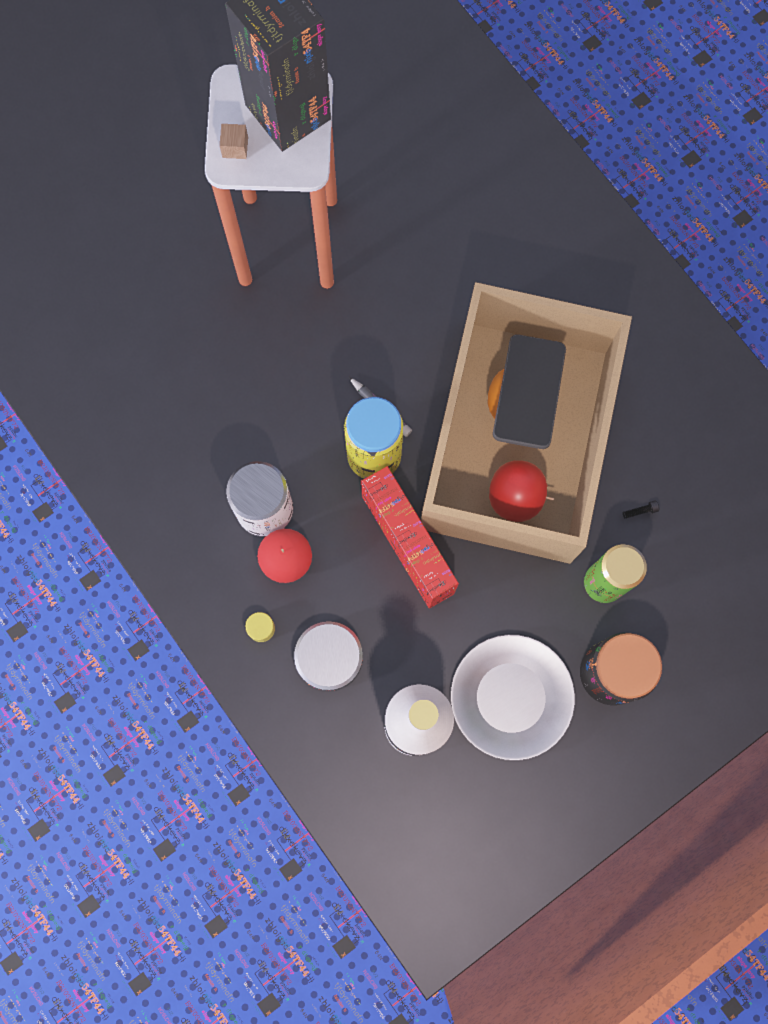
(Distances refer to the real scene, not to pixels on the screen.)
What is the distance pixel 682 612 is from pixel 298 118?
0.77 metres

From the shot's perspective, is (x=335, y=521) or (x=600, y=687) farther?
(x=335, y=521)

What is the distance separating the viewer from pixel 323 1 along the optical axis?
1.73 meters

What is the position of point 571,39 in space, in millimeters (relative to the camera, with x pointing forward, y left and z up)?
(2423, -377, 951)

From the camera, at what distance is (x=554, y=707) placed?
59.53 inches

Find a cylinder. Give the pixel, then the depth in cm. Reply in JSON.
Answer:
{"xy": [260, 627], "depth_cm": 151.2}

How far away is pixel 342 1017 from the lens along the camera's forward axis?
203.7cm

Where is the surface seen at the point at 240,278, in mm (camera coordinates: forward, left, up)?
(1616, 193, 313)

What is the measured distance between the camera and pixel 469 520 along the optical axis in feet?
4.75

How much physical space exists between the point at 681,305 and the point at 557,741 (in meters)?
0.61

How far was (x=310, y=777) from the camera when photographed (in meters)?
1.50

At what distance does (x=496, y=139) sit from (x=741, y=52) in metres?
1.01

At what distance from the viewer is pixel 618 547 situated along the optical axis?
143.0 centimetres

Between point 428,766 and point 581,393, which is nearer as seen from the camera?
point 428,766

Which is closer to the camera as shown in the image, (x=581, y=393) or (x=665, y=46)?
(x=581, y=393)

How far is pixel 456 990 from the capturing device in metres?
1.94

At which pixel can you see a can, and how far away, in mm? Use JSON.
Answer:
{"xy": [328, 656], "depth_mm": 1499}

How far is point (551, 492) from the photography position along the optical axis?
5.174 feet

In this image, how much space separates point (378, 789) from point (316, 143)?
2.549ft
